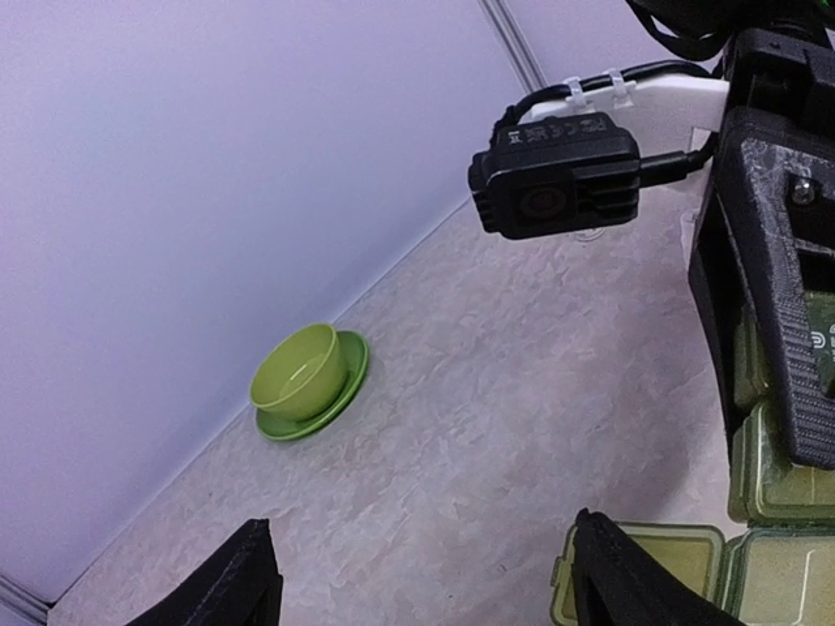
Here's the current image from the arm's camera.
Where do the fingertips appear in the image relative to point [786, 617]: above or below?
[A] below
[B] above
[B] above
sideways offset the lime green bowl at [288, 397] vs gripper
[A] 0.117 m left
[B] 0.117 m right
[A] 0.117 m left
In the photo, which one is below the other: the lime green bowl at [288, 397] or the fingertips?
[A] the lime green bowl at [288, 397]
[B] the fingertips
[B] the fingertips
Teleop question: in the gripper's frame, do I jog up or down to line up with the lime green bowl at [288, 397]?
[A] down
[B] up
[A] down
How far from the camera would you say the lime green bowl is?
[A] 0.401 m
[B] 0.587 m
[A] 0.401 m
